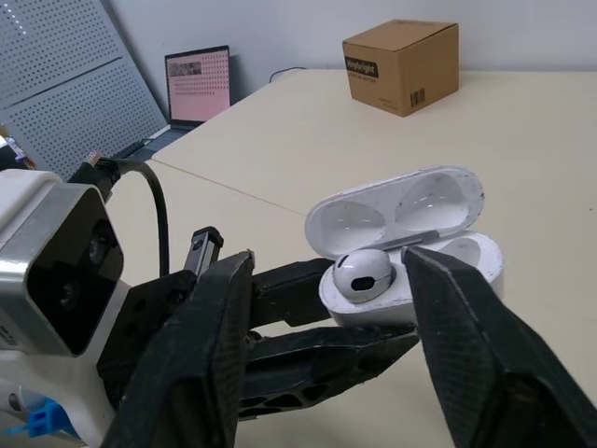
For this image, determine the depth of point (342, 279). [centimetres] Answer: Roughly 10 centimetres.
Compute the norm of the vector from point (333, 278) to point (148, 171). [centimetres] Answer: Somewhere around 10 centimetres.
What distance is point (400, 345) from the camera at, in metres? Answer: Depth: 0.10 metres.
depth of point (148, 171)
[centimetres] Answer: Its depth is about 16 centimetres.
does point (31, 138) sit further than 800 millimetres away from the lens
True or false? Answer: True
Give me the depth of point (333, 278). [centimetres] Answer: It's about 11 centimetres away.
